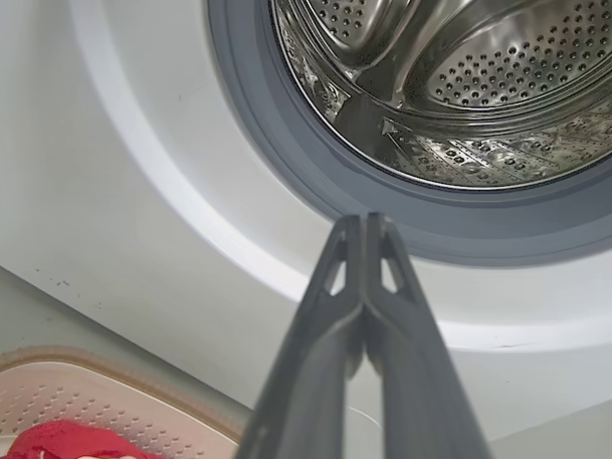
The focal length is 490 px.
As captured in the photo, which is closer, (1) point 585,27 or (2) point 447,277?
(2) point 447,277

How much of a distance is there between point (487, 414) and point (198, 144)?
36.2cm

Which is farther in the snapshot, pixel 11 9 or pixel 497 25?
pixel 497 25

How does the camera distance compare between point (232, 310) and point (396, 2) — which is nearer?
point (232, 310)

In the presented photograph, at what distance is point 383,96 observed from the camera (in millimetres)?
716

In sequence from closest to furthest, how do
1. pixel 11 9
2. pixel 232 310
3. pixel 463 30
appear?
1. pixel 11 9
2. pixel 232 310
3. pixel 463 30

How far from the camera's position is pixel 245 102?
335 mm

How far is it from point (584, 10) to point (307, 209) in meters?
0.464

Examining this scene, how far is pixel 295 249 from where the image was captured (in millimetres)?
417

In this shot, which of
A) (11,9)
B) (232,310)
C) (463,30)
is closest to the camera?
(11,9)

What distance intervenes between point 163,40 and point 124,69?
0.130ft

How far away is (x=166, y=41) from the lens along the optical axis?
326 millimetres

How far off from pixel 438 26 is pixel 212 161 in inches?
15.68

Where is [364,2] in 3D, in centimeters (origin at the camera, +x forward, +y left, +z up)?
(63.7, -7.6, 30.2)

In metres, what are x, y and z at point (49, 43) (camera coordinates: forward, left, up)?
(0.328, 0.162, 0.118)

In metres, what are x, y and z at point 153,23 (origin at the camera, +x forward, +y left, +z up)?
(0.320, 0.096, 0.131)

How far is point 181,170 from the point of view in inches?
15.50

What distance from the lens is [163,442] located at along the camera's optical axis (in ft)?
1.485

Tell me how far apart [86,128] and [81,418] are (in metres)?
0.243

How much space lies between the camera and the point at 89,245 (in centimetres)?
46.0

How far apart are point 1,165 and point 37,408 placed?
19.7cm

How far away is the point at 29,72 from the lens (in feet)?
1.142

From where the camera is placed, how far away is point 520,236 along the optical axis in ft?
1.150
